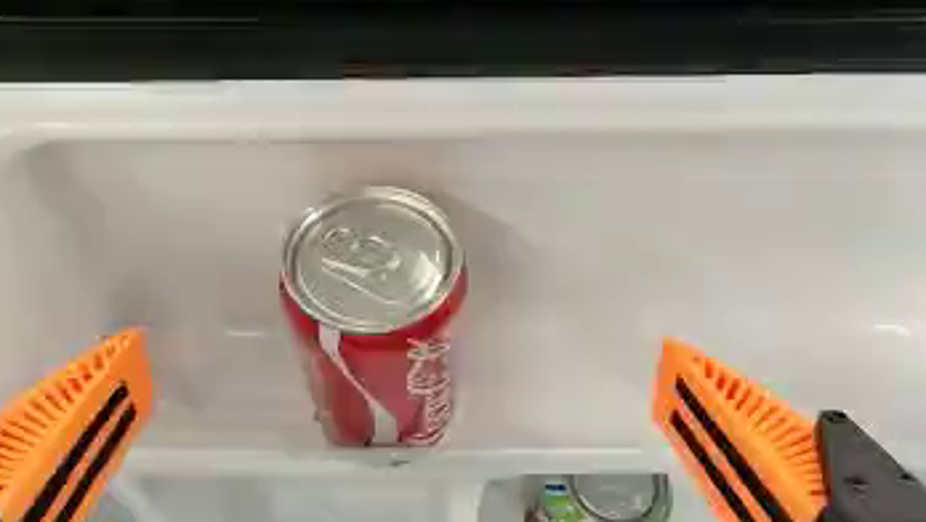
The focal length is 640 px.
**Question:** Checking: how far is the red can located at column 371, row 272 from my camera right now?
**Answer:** 18.6 cm

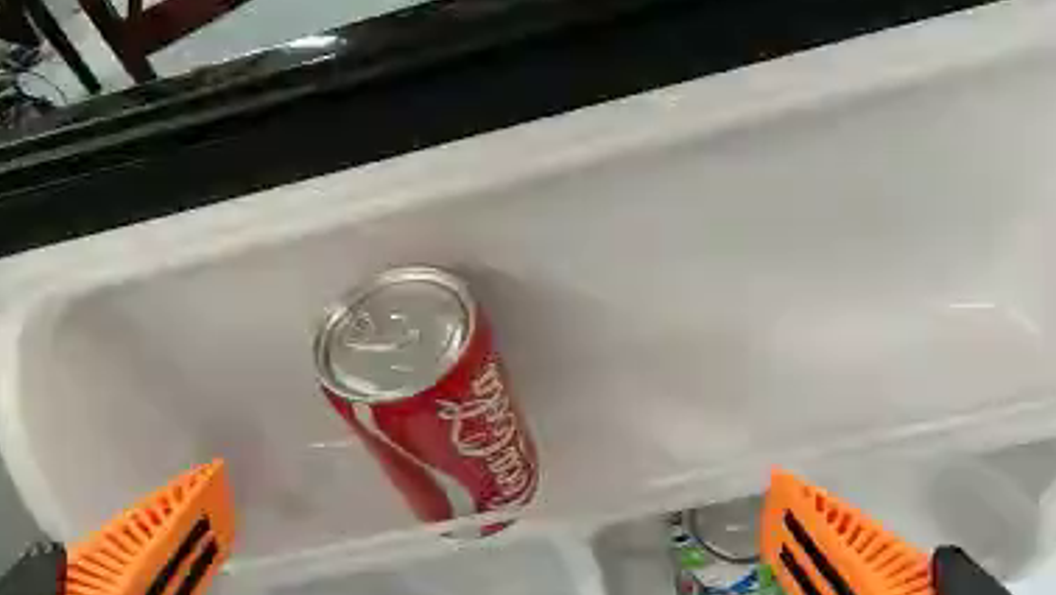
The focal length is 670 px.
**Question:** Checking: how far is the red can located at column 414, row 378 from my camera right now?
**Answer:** 19.8 cm

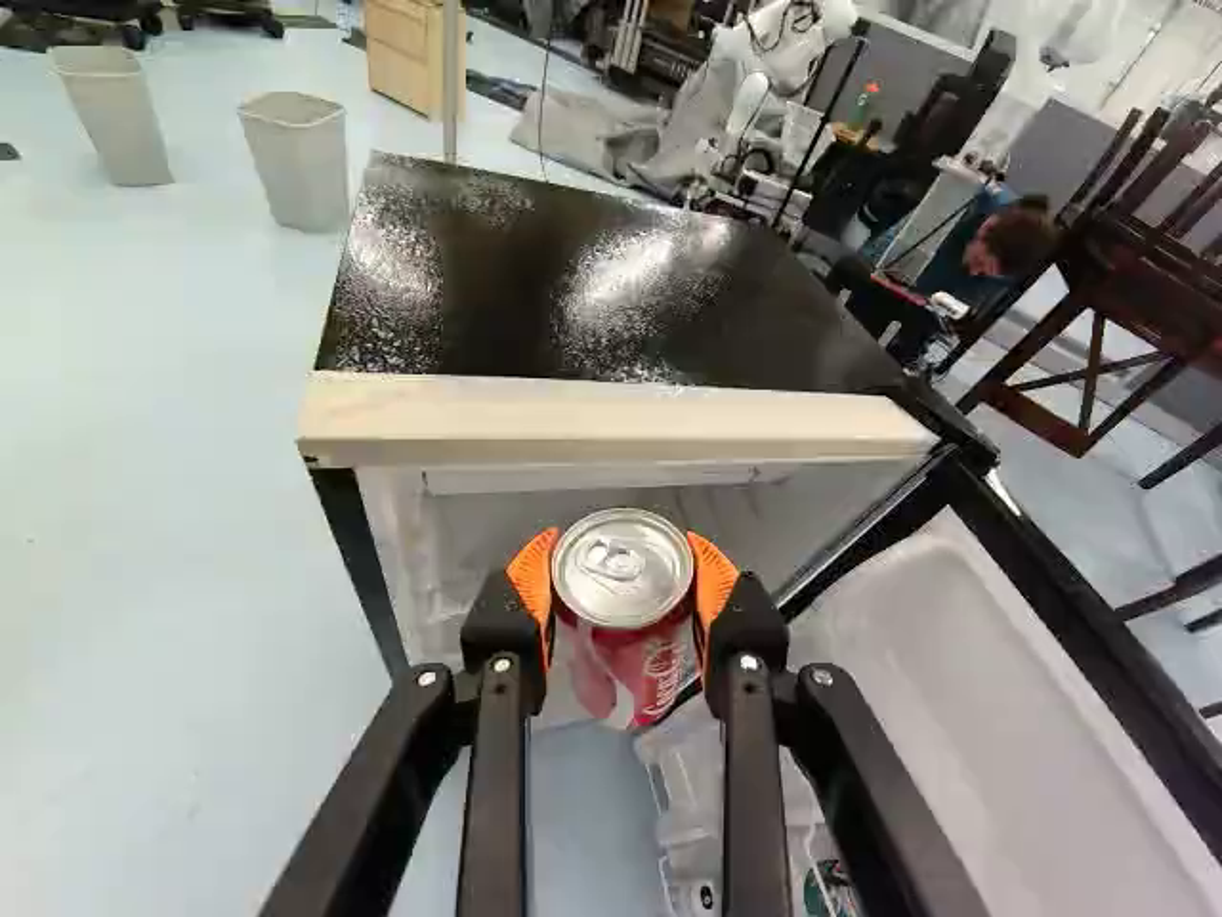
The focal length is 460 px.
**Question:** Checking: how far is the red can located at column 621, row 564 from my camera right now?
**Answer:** 16.5 cm

